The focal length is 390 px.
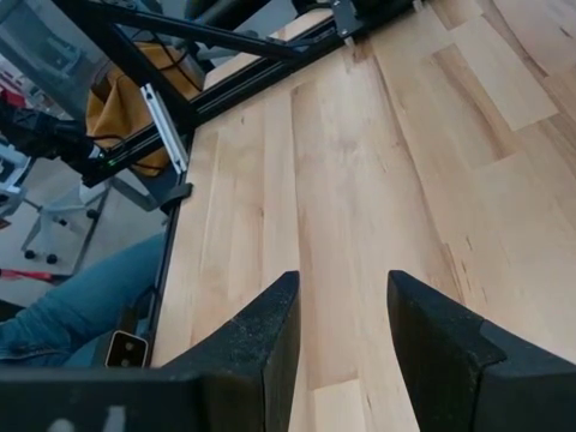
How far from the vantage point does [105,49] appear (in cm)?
59.3

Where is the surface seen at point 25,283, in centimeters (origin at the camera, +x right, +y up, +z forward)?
(-164.3, -42.7, 251.2)

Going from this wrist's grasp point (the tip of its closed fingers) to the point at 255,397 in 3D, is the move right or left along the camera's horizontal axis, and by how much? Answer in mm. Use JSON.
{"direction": "left", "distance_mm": 22}

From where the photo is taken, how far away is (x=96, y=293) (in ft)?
2.129

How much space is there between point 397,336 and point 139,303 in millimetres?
454

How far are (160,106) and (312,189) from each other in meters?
0.341

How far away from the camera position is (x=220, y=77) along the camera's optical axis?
0.767m

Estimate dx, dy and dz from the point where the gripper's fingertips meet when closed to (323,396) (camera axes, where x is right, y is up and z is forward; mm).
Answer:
(12, -126, 201)

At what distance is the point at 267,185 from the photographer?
1.658ft

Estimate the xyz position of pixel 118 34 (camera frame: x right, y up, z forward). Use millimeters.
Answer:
(-248, 267, 581)

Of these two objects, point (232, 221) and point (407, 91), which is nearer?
point (407, 91)

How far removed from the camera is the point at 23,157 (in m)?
2.586

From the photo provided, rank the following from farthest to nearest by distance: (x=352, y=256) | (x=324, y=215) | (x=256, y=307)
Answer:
(x=324, y=215)
(x=352, y=256)
(x=256, y=307)

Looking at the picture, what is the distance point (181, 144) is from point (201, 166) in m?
0.066

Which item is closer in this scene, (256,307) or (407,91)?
(256,307)

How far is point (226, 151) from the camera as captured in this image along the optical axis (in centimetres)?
60.8

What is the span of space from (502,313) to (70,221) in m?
3.181

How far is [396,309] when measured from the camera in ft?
0.309

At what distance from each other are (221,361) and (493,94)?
0.424m

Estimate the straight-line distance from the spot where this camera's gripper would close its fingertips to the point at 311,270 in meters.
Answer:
0.282

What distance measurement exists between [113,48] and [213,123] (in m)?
0.183

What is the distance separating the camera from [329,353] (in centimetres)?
32.8

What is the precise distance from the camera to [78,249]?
8.657ft

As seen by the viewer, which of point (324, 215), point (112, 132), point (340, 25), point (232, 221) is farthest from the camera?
point (112, 132)

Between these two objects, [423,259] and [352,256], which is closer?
[423,259]

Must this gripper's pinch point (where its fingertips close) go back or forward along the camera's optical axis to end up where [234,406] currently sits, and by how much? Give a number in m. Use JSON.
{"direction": "back", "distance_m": 0.062}

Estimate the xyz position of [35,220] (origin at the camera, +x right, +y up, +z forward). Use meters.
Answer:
(-1.797, -0.030, 2.853)
